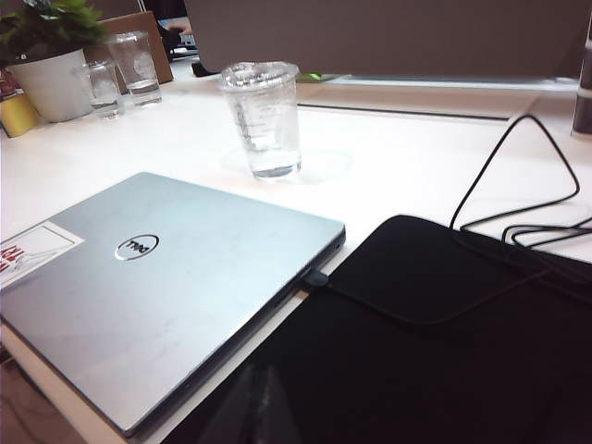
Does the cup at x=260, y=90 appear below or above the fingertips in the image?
above
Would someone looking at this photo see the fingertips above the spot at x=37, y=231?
no
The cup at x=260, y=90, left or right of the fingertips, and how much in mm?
43 to the left
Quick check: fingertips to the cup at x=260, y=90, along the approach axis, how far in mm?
389
